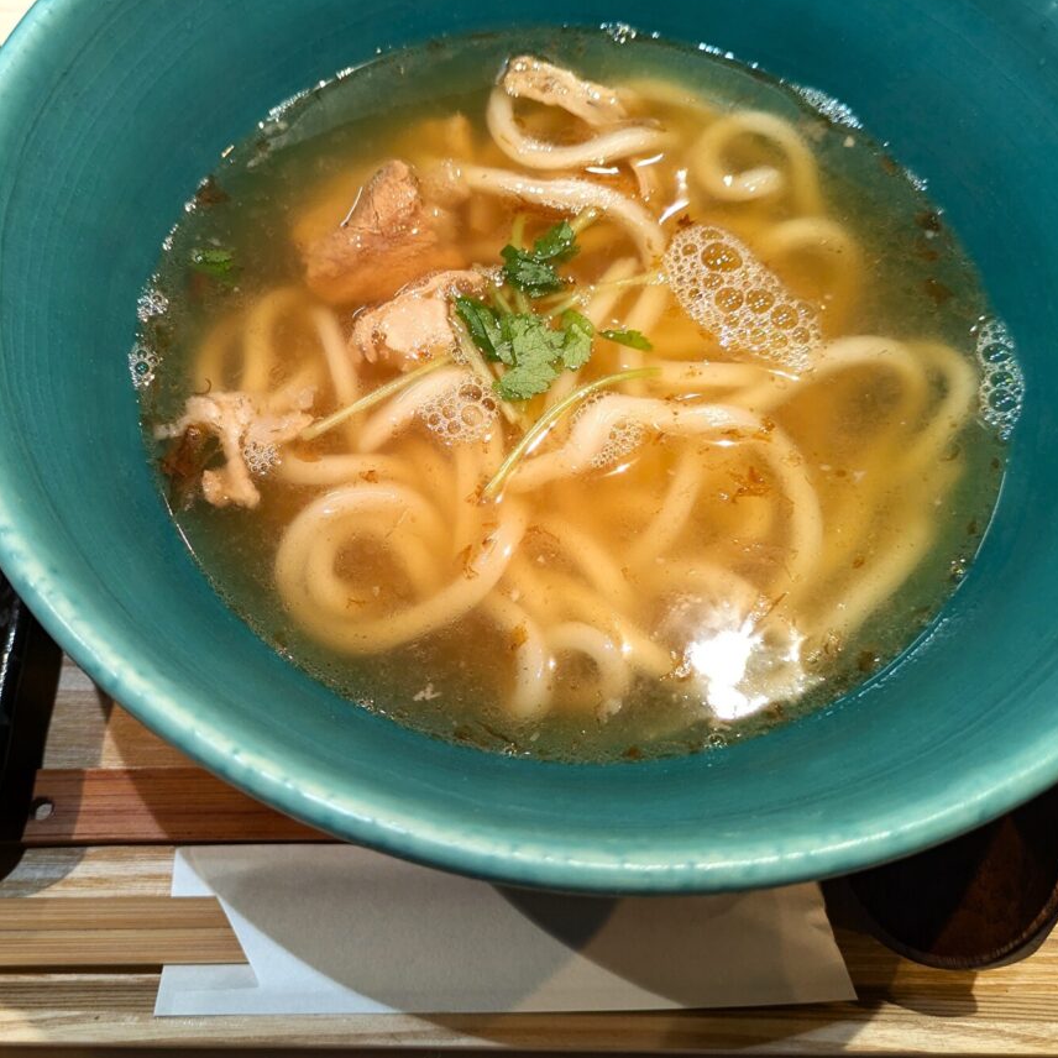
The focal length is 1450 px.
Input: Distance of the wooden spoon from the lens in cm? Return JSON.
Output: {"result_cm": 25.0}
Input: I'd like the distance from the camera to the green herb garnish @ column 527, row 345. Report lengths in cm. Return JSON.
Output: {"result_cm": 26.7}
Input: So how far away from us is point column 251, row 385 in this picture in cm? Return JSON.
Output: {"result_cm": 26.8}
Input: Give me the depth of point column 860, row 125. Report lengths in cm. Return JSON.
Output: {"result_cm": 27.4}
Input: Let me know the depth of point column 279, row 275. Report lengths in cm. Return JSON.
Output: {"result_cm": 27.6}
